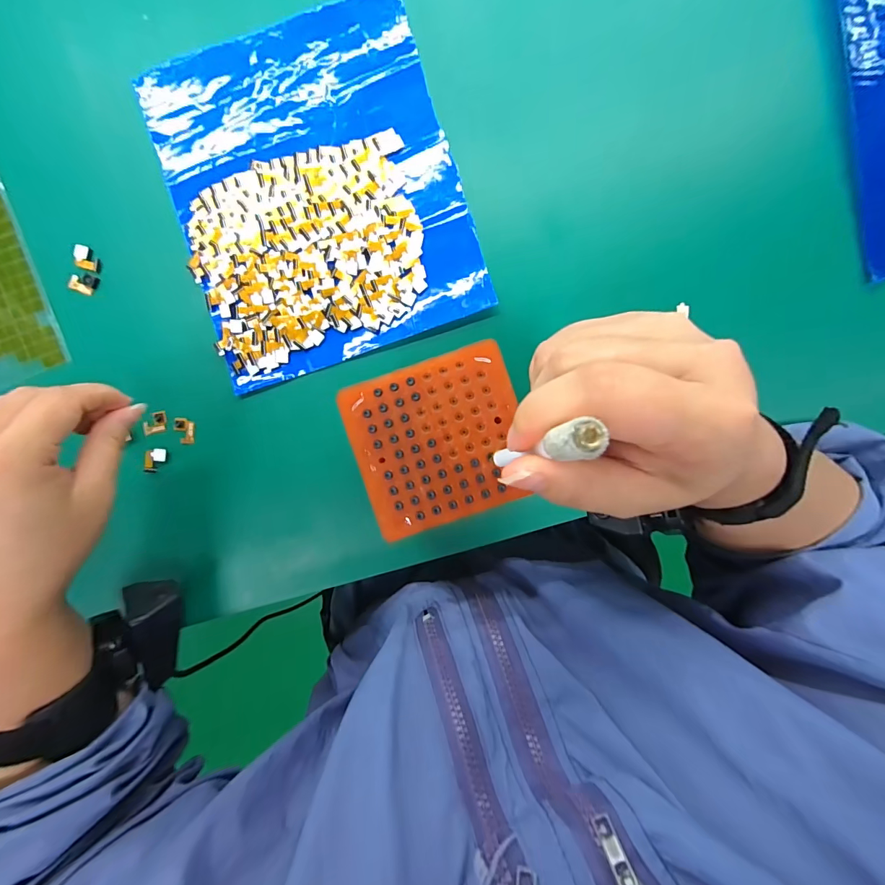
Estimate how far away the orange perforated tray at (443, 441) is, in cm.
21.1
